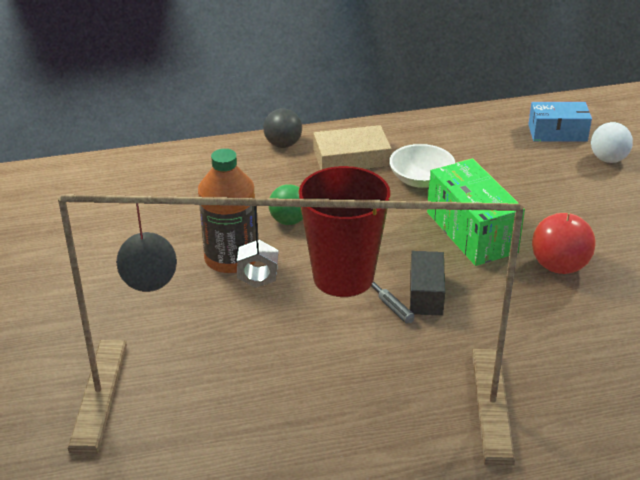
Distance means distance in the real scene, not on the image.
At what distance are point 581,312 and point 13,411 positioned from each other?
0.656 m

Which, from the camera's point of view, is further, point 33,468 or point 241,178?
point 241,178

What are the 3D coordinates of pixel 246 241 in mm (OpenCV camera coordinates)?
(-90, 2, 1274)

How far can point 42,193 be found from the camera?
56.35 inches

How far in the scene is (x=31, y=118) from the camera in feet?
10.905

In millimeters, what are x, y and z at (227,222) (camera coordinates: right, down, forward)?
(-111, -21, 1246)

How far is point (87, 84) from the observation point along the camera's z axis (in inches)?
137.65

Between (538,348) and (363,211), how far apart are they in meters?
0.294

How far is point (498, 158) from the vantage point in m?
1.496

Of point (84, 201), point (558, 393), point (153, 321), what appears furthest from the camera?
point (153, 321)

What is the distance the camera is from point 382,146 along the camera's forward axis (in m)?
1.466

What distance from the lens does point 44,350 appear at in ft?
3.891

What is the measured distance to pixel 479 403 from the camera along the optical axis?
1.104m

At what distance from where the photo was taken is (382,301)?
1241mm

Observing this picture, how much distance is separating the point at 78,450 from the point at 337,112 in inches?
94.03

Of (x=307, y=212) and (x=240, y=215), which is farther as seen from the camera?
(x=240, y=215)

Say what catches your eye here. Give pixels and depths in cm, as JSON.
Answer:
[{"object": "ball", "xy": [611, 142], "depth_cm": 144.8}]

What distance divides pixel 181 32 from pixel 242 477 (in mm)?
2962
